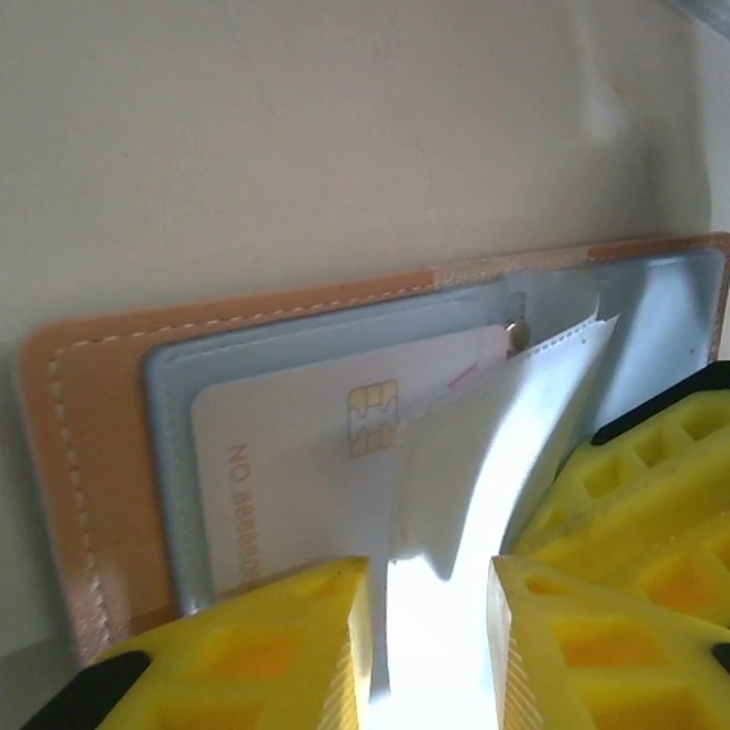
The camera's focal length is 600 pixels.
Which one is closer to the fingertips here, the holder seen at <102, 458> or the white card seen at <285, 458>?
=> the white card
